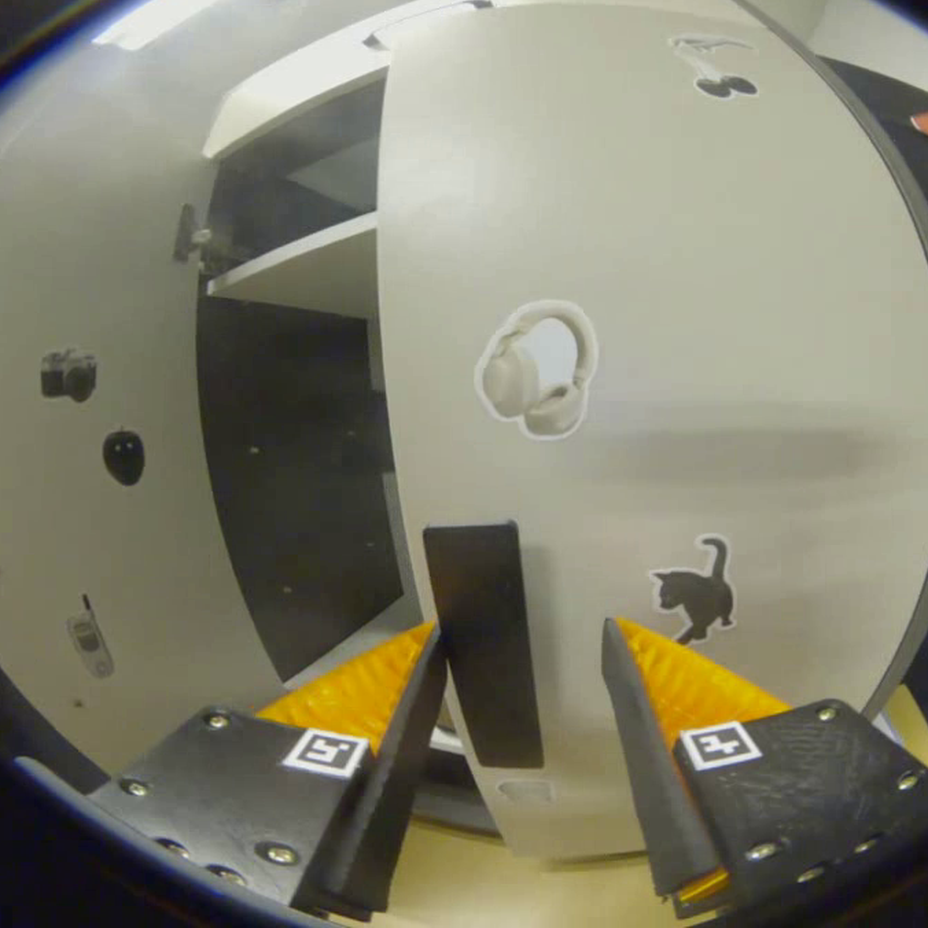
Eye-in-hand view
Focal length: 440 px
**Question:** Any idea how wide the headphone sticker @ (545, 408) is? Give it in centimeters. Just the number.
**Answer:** 4.5

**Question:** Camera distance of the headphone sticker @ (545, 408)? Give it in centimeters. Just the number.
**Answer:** 17.2

